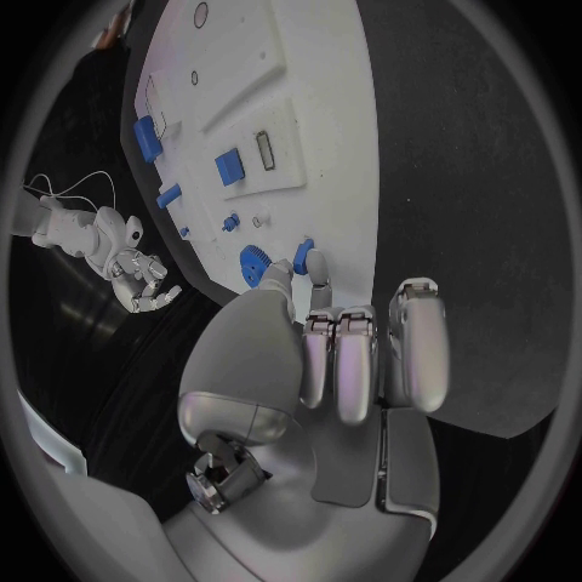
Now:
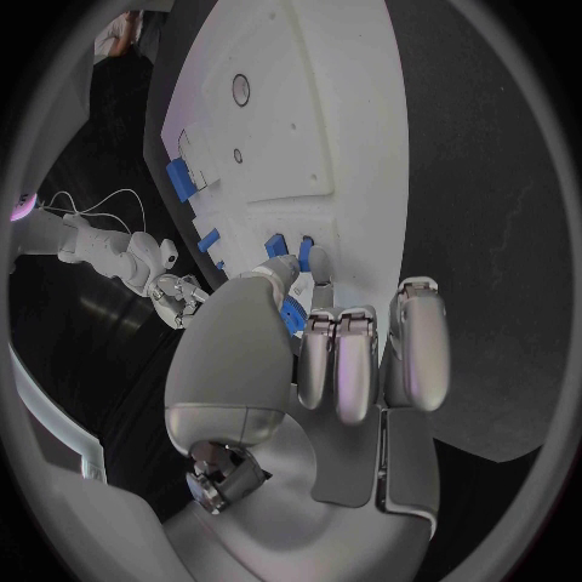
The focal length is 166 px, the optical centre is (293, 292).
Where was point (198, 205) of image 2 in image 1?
[164, 168]
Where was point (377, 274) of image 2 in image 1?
[350, 156]
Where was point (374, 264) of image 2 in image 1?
[343, 143]
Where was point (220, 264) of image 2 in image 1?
[184, 231]
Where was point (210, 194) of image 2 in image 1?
[173, 147]
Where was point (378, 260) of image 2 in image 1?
[348, 133]
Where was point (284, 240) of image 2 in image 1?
[238, 155]
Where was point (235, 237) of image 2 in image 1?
[196, 188]
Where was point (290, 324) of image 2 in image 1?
[254, 282]
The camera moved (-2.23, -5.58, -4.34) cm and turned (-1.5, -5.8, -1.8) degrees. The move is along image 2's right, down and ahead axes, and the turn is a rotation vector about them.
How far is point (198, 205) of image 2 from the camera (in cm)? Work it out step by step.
Match in image 1: (164, 168)
Lens distortion: too large to triangulate
Depth ≈ 27.0 cm
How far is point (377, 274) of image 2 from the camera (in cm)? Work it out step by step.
Match in image 1: (350, 156)
Lens distortion: too large to triangulate
Depth ≈ 12.2 cm
